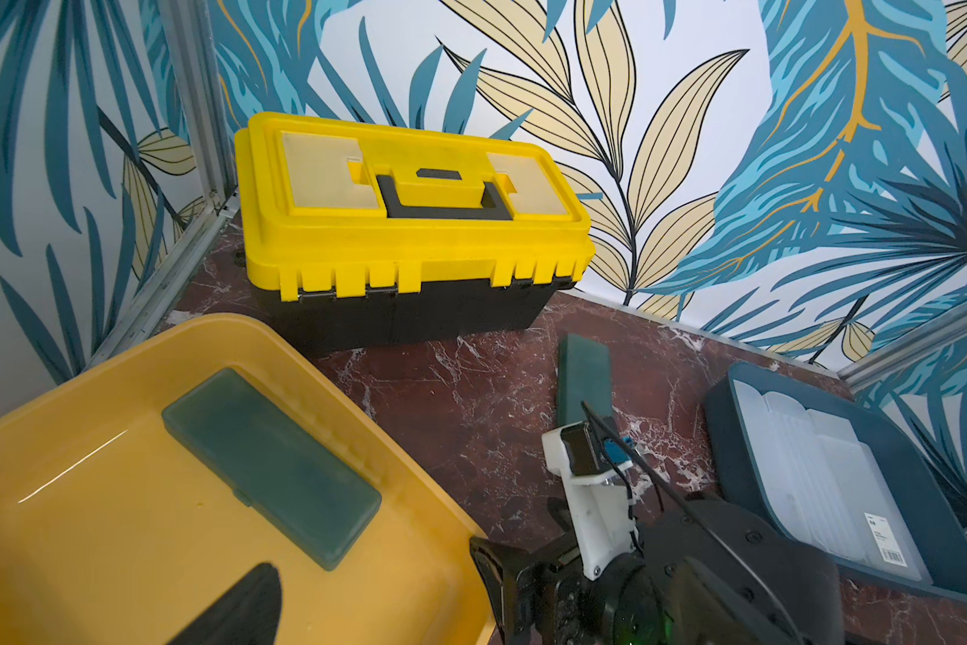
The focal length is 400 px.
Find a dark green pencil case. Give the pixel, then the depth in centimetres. [271, 465], 34.6 centimeters
